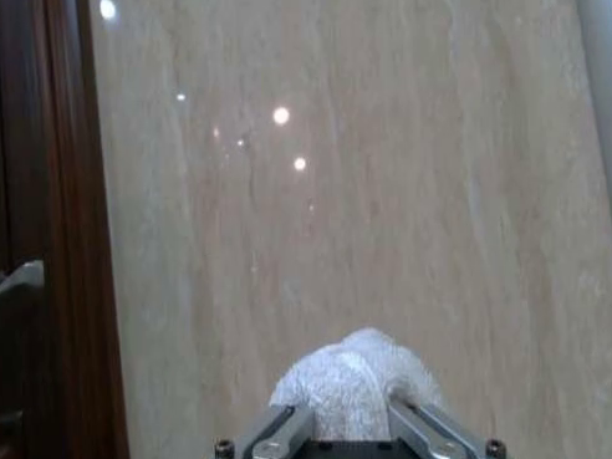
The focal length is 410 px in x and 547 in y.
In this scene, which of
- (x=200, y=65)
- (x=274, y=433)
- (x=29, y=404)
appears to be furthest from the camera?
(x=29, y=404)

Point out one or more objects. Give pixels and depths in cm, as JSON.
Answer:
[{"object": "towel", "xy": [346, 387], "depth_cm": 16.5}]

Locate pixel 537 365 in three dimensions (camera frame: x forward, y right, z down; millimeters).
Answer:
(366, 219, 96)

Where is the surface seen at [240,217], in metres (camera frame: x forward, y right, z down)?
(0.408, -0.064, -0.009)

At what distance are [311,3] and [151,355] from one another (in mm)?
312

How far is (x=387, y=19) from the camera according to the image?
41.9 cm

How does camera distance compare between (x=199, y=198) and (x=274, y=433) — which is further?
(x=199, y=198)

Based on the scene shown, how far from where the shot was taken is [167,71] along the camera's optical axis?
433mm

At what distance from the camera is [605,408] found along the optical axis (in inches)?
14.00

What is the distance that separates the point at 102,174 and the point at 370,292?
281 mm

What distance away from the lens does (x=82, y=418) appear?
15.19 inches

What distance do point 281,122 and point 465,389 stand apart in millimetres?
266

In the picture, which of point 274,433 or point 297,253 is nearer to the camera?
point 274,433

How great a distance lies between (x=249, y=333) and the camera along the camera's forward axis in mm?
394

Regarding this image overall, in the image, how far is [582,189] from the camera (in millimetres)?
380

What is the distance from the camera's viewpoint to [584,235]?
37.5 cm

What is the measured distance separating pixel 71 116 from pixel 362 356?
1.227 ft

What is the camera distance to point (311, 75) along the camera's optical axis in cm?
41.9
